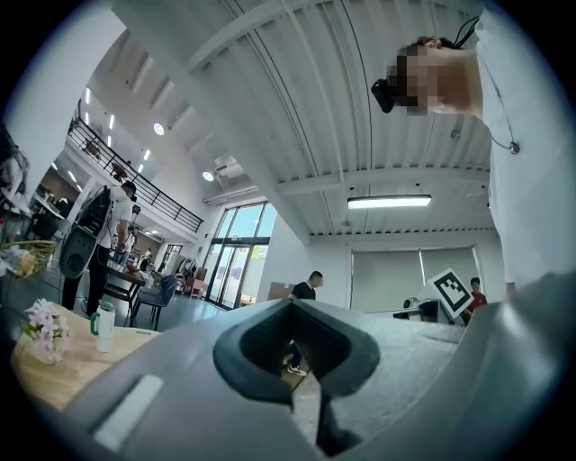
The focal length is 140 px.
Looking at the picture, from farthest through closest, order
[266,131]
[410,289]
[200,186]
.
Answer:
[200,186] > [410,289] > [266,131]

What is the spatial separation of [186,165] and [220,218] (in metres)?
3.183

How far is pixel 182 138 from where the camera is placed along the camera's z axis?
14.513 ft

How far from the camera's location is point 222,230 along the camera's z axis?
19.533 feet

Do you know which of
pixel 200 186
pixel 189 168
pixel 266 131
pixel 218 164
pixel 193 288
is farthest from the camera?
pixel 200 186

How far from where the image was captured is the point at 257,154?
1.619 metres

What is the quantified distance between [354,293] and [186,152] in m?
8.671

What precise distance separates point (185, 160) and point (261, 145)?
636.4 cm

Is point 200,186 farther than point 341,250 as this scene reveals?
Yes

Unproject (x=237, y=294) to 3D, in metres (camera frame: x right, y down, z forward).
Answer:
(-1.720, 2.072, 4.114)

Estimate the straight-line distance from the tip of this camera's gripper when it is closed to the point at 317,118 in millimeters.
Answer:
1622

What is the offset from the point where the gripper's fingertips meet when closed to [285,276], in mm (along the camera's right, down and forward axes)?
(-98, 1116, 3357)

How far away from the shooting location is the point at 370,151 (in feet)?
4.300

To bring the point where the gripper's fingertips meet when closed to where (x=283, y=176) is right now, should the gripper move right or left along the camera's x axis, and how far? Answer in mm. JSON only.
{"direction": "left", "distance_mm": 87}

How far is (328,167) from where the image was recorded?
166.7 cm

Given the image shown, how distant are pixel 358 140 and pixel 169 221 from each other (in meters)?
7.062

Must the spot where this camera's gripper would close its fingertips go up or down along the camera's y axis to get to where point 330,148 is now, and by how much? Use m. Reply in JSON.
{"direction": "up", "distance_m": 1.050}

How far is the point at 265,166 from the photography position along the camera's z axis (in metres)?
1.790

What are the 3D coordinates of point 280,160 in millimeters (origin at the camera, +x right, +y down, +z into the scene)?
(-119, -969, 1710)

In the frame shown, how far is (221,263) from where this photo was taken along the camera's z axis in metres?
5.076

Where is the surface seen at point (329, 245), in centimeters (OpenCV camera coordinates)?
(104.8, 33.6, 341.8)

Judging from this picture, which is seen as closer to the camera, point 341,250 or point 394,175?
point 394,175

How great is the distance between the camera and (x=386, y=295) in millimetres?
2506

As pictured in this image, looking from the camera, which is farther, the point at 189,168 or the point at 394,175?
the point at 189,168

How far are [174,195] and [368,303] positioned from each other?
8127 mm

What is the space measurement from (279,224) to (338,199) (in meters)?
2.494

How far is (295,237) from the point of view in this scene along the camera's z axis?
3927 mm
